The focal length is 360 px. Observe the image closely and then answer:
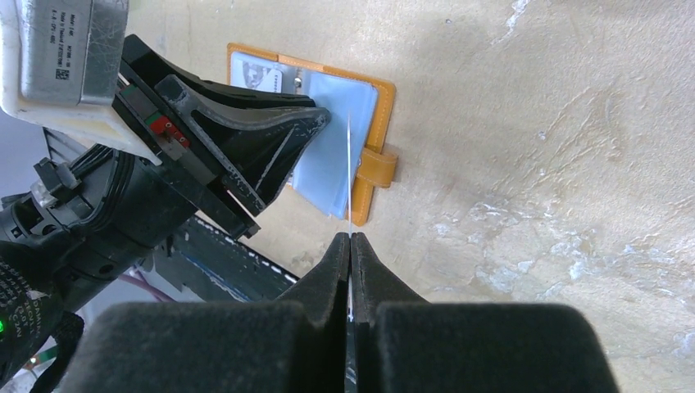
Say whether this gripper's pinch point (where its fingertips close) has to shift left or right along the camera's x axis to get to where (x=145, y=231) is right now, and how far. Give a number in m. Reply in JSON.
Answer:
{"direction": "left", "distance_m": 0.103}

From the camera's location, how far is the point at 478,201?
21.2cm

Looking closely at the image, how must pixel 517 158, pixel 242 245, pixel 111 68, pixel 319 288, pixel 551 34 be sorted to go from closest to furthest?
pixel 319 288, pixel 111 68, pixel 551 34, pixel 517 158, pixel 242 245

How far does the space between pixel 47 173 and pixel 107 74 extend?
7.6cm

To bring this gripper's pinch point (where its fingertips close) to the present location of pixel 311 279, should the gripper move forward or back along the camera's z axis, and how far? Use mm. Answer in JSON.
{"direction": "back", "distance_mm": 57}

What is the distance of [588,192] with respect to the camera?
0.18m

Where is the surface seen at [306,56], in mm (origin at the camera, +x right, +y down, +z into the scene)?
(-34, -105, 254)

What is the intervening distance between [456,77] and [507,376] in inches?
7.65

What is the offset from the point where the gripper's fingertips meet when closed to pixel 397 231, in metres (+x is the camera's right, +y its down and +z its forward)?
(0.032, 0.005, 0.103)

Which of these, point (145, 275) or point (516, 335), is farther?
point (145, 275)

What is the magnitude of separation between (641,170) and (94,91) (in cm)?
23.1

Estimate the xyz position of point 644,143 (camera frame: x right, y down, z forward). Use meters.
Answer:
(0.131, -0.027, 0.159)

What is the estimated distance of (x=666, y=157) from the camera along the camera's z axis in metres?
0.16

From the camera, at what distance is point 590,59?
162 mm

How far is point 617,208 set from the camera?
17.2cm

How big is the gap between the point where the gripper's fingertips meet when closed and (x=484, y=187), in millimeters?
100

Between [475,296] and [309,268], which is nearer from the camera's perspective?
[475,296]

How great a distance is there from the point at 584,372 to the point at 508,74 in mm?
183

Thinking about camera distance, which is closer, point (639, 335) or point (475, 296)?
point (639, 335)

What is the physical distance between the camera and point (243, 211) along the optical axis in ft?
0.68

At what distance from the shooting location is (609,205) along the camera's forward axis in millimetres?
174

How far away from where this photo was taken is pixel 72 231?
16.3cm

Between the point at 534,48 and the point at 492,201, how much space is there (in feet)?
0.27

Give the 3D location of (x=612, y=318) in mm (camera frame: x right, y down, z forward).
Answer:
(138, 62, 188)

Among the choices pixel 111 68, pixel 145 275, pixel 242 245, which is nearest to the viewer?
pixel 111 68

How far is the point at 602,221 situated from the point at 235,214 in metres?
0.19

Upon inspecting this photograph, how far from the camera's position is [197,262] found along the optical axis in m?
0.43
